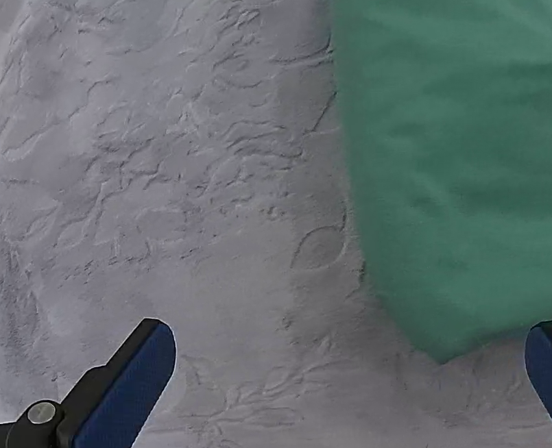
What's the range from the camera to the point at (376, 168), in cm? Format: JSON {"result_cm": 15.7}
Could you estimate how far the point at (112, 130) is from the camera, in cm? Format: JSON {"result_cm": 22.2}
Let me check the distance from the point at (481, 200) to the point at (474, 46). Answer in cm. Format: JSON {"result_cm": 7.2}
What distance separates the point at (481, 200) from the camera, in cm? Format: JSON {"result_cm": 15.8}
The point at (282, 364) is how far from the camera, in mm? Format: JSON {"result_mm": 207}
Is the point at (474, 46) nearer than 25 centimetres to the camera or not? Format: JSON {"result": true}
